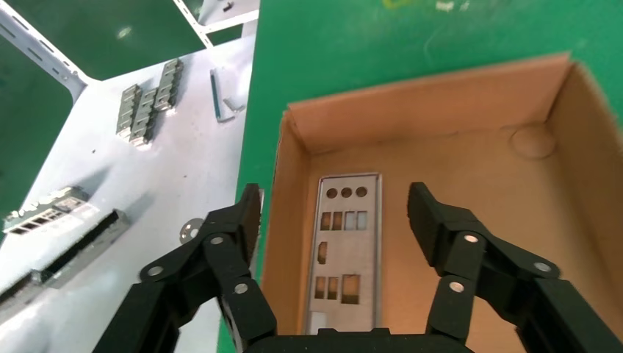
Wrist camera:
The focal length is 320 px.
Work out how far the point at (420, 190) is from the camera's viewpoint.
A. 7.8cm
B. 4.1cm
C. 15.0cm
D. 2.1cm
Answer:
C. 15.0cm
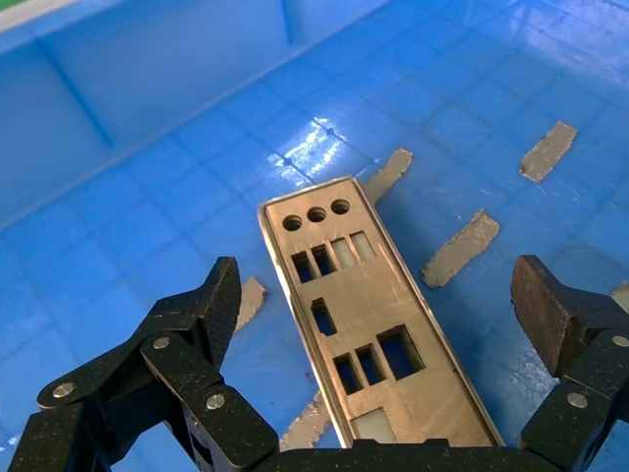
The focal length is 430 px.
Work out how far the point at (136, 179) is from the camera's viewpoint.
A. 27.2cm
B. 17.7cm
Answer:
A. 27.2cm
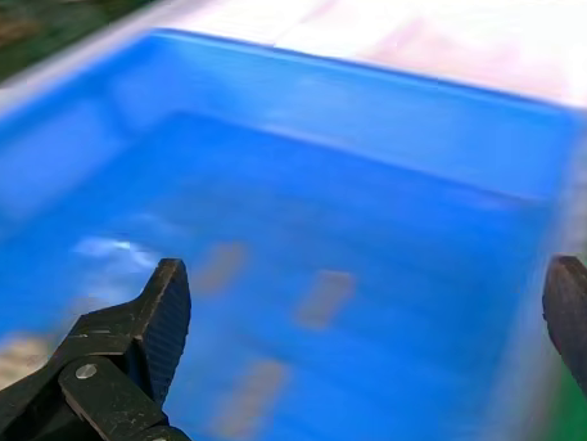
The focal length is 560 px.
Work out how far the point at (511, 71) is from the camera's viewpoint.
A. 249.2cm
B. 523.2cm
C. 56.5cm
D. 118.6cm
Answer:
C. 56.5cm
